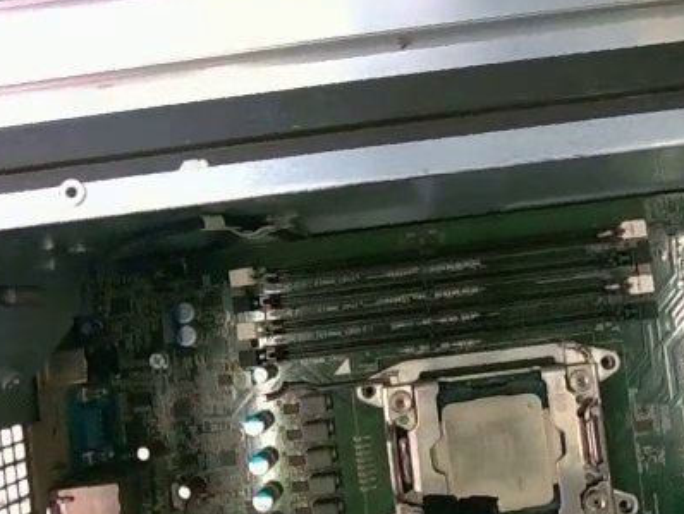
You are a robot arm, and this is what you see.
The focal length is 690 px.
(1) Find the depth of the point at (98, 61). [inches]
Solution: 12.4 inches
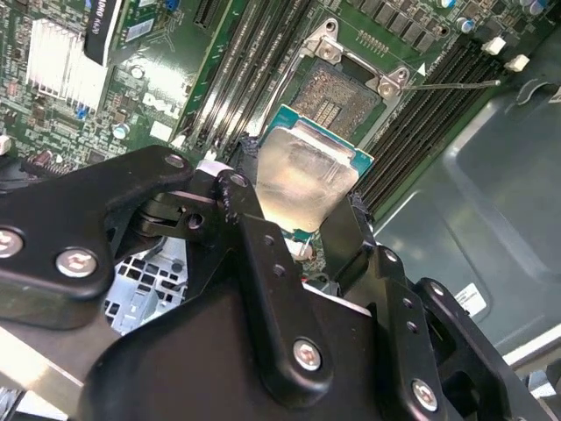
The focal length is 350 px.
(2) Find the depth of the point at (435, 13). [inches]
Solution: 7.9 inches
